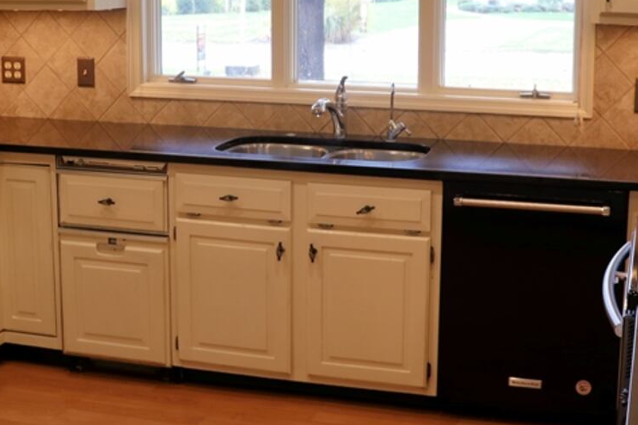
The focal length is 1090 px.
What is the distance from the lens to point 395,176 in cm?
358

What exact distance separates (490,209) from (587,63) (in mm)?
782

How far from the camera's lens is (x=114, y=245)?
158 inches

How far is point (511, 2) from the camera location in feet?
13.1

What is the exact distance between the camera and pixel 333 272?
148 inches

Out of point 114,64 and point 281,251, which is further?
point 114,64

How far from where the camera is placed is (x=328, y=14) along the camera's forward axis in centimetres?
423

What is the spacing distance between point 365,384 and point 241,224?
0.70 meters

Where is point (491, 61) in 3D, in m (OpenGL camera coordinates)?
(0.65, 0.57, -4.07)

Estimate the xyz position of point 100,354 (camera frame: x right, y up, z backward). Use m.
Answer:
(-0.81, -0.52, -4.13)

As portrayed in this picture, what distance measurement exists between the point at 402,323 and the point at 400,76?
1.01 metres

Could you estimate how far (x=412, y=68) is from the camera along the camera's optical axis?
4172mm

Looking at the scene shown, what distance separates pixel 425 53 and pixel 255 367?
1322 mm

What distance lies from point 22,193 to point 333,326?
1273mm

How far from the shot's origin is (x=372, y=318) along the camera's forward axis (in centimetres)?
375

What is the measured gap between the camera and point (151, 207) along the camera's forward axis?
3919mm

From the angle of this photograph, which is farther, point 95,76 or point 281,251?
point 95,76

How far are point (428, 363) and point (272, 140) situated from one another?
42.3 inches

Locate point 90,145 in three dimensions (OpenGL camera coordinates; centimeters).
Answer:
(-82, 24, -399)

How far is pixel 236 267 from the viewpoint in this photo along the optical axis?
3.87 meters
